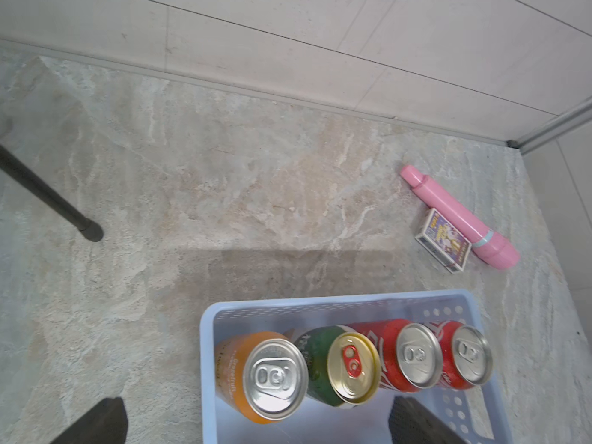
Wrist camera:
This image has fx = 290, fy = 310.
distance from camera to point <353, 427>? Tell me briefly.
Approximately 0.335 metres.
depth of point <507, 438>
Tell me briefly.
Estimated at 0.328 metres.
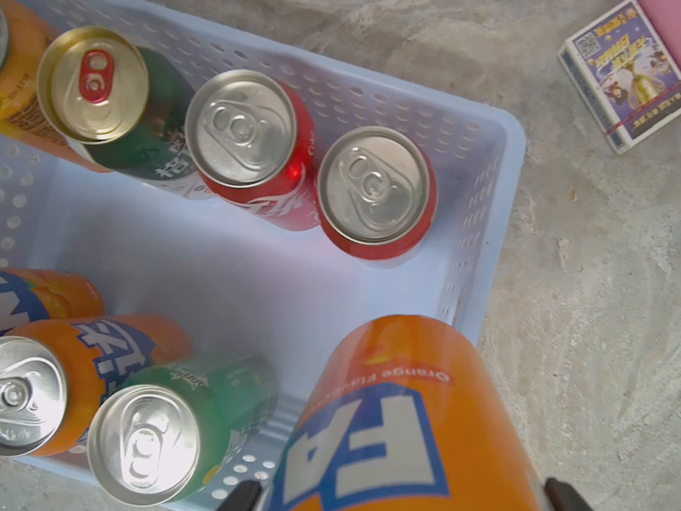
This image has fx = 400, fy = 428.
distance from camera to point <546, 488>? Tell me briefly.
Approximately 0.086 metres.
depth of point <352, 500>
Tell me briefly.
Estimated at 0.069 metres.
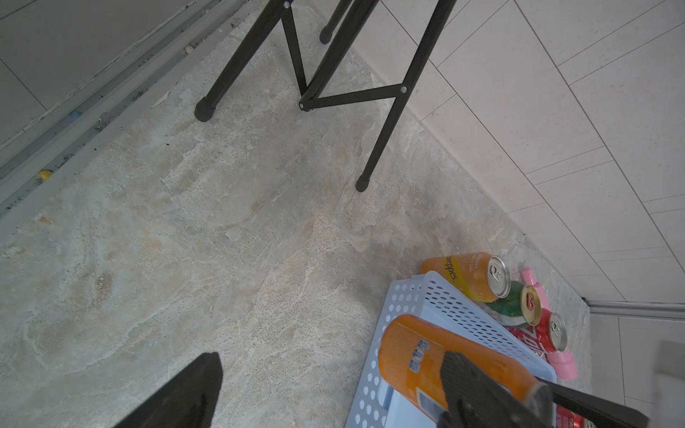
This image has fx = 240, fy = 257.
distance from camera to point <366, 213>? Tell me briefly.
Approximately 0.377 metres.
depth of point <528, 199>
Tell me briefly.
Estimated at 0.550 metres.
